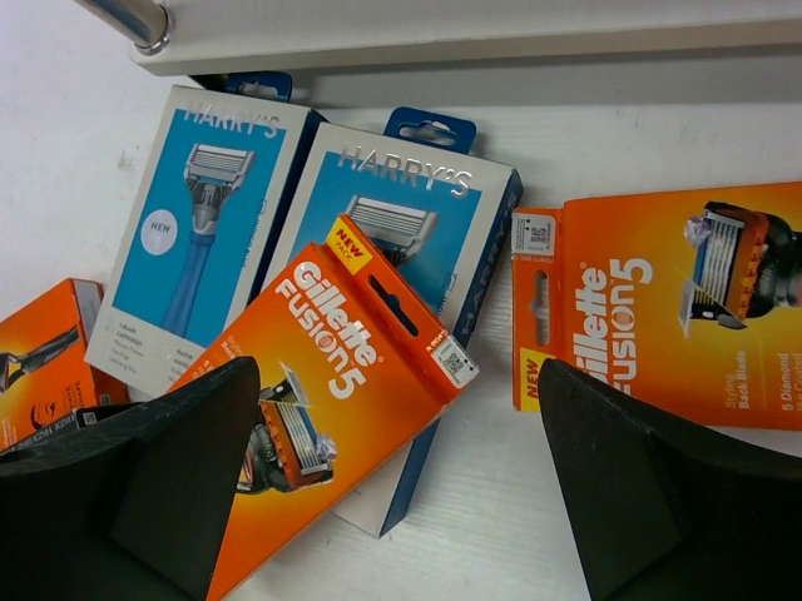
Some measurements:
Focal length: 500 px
To make the light blue pack near <227, 157> bump the pile orange pack near <667, 293> by a sideways shove, should the shove go leftward or rightward, as the camera sees it?
Answer: rightward
If a horizontal line swept down the image from its top edge, which would it touch first, the light blue pack near <227, 157> or the pile orange pack near <667, 293>?
Answer: the light blue pack
A curtain drawn across the picture starting from the left side would cover which first, the pile orange pack near <667, 293> or the light blue pack near <227, 157>?
Answer: the light blue pack
